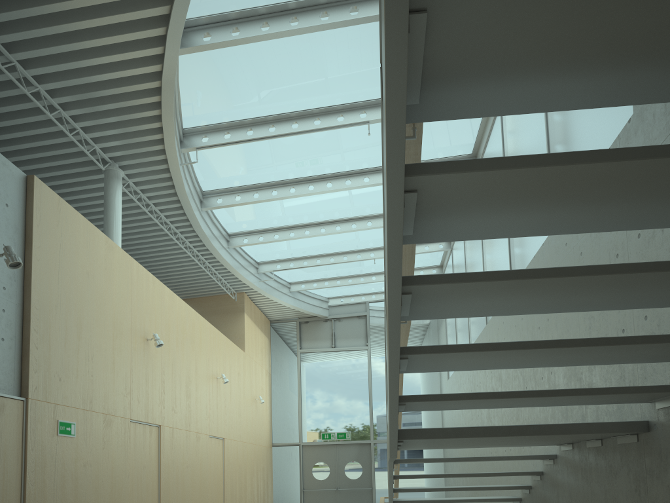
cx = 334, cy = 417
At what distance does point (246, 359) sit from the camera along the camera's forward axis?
12.9 metres

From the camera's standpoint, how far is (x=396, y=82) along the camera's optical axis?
127 cm

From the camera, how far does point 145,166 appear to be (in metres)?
7.22

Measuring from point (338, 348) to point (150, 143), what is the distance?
9.23 metres

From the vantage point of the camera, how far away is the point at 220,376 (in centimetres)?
1078

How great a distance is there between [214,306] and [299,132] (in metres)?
6.27

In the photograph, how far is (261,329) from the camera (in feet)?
47.9

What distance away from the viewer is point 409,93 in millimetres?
1460

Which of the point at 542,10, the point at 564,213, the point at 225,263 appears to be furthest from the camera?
the point at 225,263

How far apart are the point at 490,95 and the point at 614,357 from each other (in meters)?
1.64

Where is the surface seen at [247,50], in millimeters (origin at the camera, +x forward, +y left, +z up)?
(6025, 947, 3977)

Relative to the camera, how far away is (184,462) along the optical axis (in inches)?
341

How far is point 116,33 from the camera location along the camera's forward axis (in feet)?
16.4

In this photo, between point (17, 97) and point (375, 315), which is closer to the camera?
point (17, 97)

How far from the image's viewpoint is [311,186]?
917 cm

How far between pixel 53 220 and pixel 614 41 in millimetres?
5389

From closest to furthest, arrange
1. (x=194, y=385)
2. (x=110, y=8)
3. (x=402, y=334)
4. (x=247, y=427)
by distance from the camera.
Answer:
(x=402, y=334) < (x=110, y=8) < (x=194, y=385) < (x=247, y=427)

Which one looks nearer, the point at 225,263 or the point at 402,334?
the point at 402,334

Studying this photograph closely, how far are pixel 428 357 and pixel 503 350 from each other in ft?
1.11

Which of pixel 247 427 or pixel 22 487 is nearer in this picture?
pixel 22 487

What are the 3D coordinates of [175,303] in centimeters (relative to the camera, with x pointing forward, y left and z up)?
(849, 244, 175)

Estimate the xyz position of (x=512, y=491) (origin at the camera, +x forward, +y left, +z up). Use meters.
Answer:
(7.02, -2.24, -0.93)

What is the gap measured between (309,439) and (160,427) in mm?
7865
